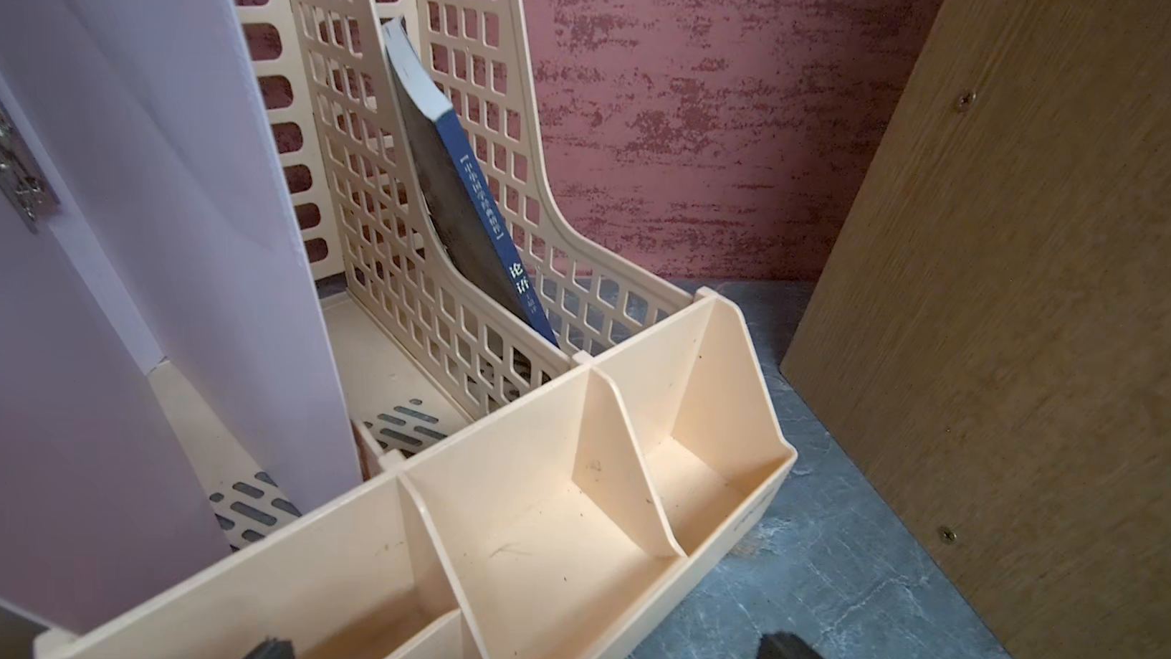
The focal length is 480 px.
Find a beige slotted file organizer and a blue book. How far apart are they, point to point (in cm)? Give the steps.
Beige slotted file organizer: at (496, 567), depth: about 18.6 cm
Blue book: at (463, 209), depth: about 18.2 cm
Difference across the image: about 12.9 cm
Depth difference = 18.6 - 18.2 = 0.4 cm
Total distance = sqrt(difference across the image^2 + depth difference^2) = sqrt(12.9^2 + 0.4^2) = 12.9 cm
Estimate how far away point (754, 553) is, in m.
0.235
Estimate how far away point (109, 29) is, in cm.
11.7
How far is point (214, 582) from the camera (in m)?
0.116
